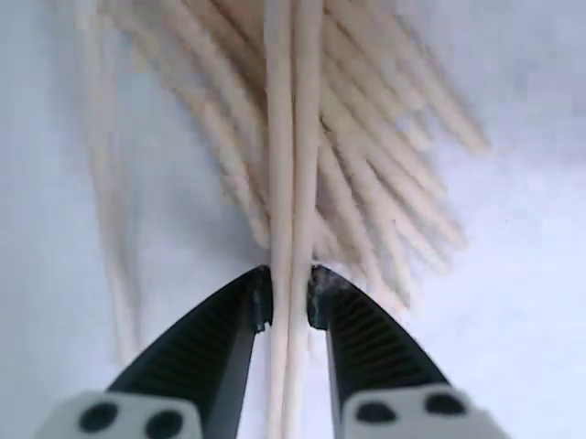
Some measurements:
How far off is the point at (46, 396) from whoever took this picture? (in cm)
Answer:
14.6
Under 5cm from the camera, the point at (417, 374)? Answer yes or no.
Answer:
no
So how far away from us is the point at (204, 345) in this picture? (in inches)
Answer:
3.8
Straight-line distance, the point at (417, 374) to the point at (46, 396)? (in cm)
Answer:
13.3
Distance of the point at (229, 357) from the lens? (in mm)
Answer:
94
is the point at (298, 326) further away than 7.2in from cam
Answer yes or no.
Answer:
no
